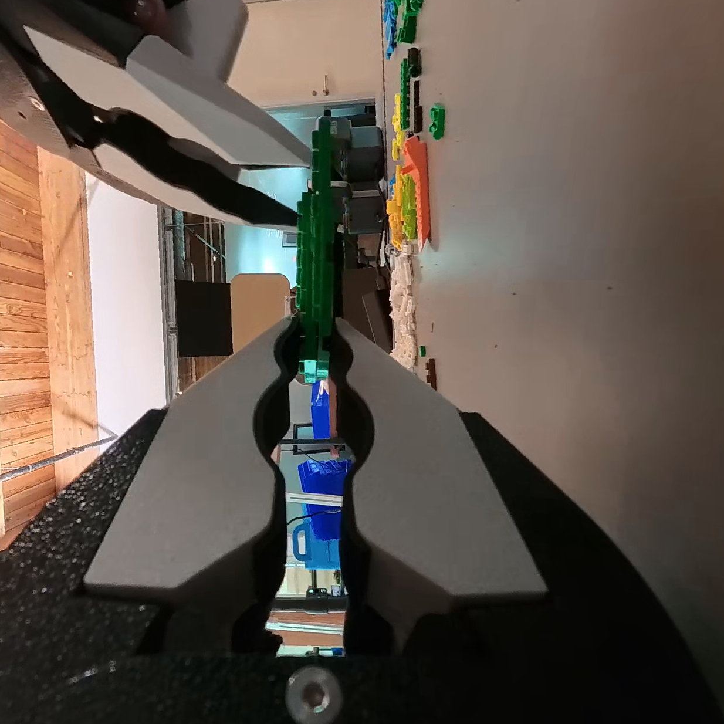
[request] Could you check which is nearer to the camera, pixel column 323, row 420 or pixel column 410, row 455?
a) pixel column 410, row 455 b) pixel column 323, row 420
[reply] a
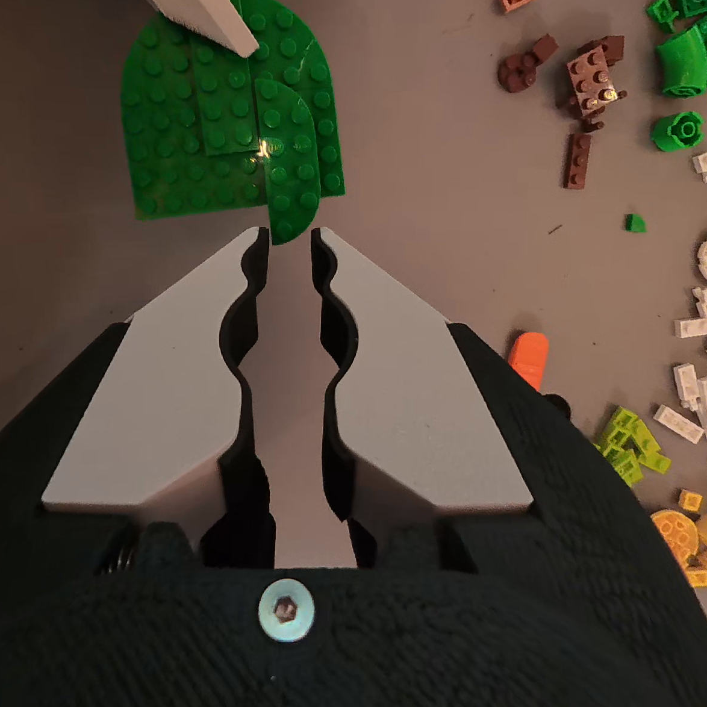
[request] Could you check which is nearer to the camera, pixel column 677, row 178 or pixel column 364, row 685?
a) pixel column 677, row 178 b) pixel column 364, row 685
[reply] b
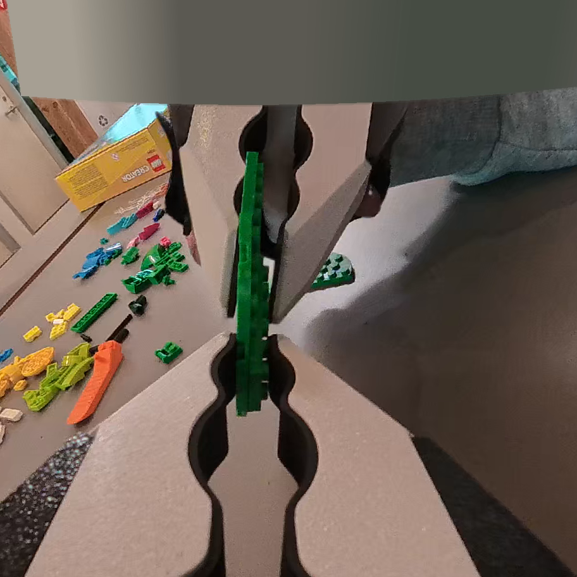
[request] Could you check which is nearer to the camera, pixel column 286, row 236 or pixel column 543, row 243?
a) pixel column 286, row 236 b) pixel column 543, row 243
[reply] a
